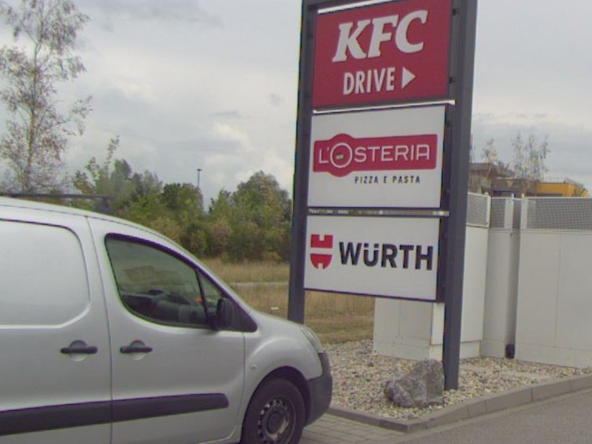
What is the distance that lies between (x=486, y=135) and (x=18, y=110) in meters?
35.8

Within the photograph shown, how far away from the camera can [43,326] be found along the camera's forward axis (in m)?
4.70

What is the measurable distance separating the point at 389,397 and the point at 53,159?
67.5 ft

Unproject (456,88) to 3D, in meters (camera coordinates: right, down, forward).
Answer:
(1.67, -1.33, 8.45)

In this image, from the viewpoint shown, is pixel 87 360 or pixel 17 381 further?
pixel 87 360

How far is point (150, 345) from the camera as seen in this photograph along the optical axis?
525 centimetres

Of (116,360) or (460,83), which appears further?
(460,83)

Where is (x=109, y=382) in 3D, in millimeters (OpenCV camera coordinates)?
(-1082, 918, 4993)

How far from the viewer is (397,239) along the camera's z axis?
908 cm

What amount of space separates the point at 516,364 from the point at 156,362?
6031 millimetres

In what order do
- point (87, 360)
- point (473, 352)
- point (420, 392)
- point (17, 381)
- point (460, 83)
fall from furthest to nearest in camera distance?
1. point (473, 352)
2. point (460, 83)
3. point (420, 392)
4. point (87, 360)
5. point (17, 381)

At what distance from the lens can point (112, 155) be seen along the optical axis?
39.7m

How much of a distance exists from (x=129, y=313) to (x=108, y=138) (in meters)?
35.4

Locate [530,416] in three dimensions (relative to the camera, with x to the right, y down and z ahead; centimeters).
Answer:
(223, 178, 754)

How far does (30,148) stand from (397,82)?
1986cm

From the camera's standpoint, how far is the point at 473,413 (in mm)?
7603

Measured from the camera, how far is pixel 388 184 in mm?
9111

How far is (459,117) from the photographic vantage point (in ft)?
28.3

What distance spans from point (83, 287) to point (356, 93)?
533 cm

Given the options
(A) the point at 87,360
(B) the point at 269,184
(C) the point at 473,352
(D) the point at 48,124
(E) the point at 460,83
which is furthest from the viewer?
(B) the point at 269,184

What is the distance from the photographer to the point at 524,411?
7.68 m

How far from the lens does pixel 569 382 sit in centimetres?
968

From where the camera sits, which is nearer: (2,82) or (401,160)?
(401,160)
